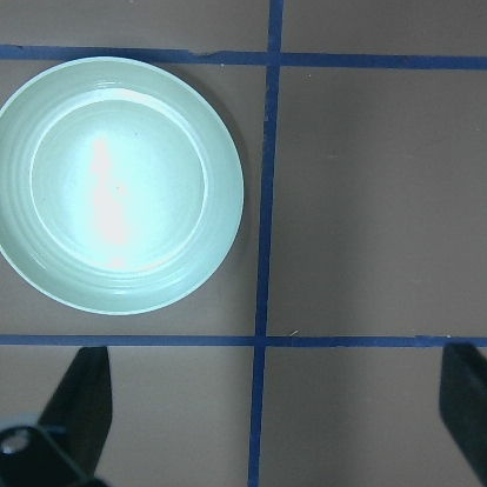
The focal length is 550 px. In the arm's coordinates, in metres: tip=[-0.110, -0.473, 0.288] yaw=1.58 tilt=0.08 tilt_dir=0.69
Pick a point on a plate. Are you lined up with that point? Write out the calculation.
Plate: at (112, 182)
Where the gripper would land: (241, 181)
Error right in the image ~ -0.100 m
Error up in the image ~ -0.001 m
Image right, in the arm's axes = (cos(yaw), sin(yaw)) = (cos(1.58), sin(1.58)) = (-0.009, 1.000)
Image up, in the arm's axes = (-sin(yaw), cos(yaw)) = (-1.000, -0.009)
Move = error right * image right + error up * image up = -0.100 * (-0.009, 1.000) + (-0.001) * (-1.000, -0.009) = (0.002, -0.100) m
Target = tip + move = (-0.110, -0.473) + (0.002, -0.100) = (-0.108, -0.573) m
Length of the move = sqrt(0.002**2 + (-0.100)**2) = 0.100 m
Lined up (within 0.02 m)? 0.100 >= 0.02, so no
